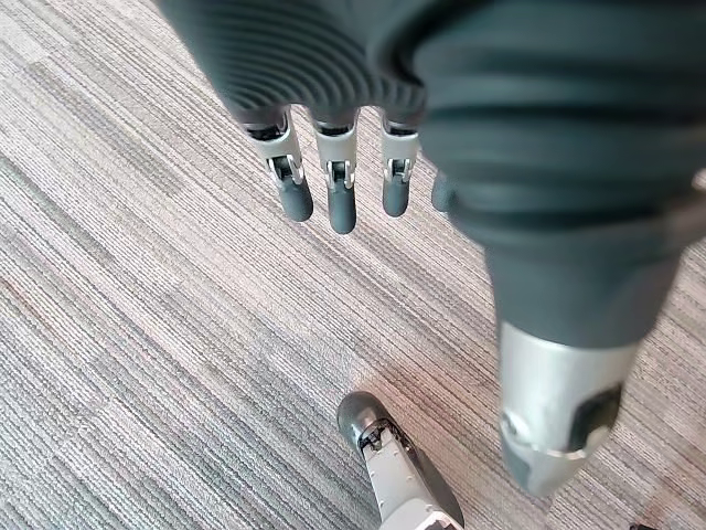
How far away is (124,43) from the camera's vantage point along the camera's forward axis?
1.667 feet

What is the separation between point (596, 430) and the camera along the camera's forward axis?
6.6cm

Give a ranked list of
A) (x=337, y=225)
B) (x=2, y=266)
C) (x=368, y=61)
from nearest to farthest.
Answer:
(x=368, y=61) < (x=337, y=225) < (x=2, y=266)

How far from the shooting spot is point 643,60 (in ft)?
0.131

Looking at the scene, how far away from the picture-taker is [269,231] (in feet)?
1.496

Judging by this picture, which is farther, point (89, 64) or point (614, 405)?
point (89, 64)

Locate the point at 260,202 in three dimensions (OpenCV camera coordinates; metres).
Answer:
(-0.143, -0.103, 0.468)

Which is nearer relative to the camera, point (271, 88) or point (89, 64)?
point (271, 88)

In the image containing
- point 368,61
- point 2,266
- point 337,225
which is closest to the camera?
point 368,61

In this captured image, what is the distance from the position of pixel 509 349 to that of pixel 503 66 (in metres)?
0.049

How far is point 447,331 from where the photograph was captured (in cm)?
43.3

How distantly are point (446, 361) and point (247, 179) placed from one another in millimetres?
370

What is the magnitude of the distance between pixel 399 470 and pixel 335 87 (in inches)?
11.60

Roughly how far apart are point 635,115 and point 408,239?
436mm

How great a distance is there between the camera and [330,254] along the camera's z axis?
0.455 m

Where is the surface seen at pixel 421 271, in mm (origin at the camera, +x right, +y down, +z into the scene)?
(83, -6, 461)

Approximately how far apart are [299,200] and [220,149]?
1.286 feet

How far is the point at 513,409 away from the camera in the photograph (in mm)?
71

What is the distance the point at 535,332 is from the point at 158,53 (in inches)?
26.39

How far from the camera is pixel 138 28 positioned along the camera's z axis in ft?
1.711

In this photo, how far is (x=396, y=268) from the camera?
0.458 metres

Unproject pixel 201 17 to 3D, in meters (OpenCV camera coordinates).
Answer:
(-0.028, -0.045, 0.058)

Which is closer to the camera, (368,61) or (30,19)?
(368,61)
